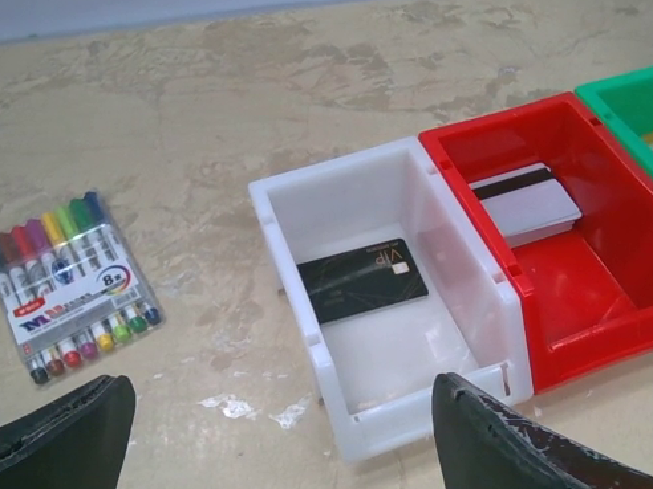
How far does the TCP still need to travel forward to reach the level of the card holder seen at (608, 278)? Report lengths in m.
0.193 m
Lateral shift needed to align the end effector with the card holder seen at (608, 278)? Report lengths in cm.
21.8 cm to the right
